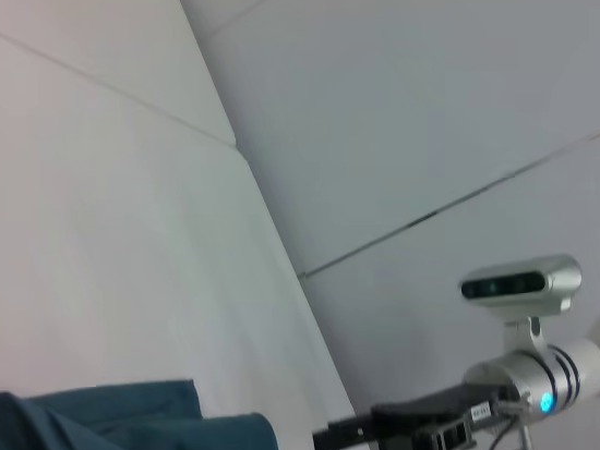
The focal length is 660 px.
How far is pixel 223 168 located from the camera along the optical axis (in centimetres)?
83.1

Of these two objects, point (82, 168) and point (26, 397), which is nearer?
point (26, 397)

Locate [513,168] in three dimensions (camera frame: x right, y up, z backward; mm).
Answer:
(268, 71, -841)

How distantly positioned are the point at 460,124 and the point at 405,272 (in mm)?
206

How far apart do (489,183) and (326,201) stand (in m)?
0.216

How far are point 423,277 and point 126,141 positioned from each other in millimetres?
434

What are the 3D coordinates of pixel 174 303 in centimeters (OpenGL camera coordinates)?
(-10.6, -6.6, -56.0)

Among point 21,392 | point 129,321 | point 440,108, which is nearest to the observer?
point 21,392

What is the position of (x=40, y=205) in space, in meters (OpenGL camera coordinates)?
(-0.178, 0.013, -0.460)

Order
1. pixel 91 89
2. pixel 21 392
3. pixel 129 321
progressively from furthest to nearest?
pixel 91 89, pixel 129 321, pixel 21 392

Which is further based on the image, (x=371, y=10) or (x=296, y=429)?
(x=371, y=10)

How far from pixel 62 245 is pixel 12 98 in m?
0.120

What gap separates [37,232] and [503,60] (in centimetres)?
63.2

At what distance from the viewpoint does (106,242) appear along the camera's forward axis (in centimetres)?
51.1

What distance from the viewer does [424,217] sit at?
873 millimetres

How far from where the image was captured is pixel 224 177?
2.690ft

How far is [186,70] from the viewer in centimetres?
88.0

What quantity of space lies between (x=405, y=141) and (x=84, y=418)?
24.00 inches

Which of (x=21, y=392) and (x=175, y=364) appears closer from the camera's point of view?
(x=21, y=392)

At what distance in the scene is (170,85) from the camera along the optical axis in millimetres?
801

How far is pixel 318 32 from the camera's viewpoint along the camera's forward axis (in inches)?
36.92

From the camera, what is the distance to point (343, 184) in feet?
2.999

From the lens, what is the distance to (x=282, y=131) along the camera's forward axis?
94.9cm
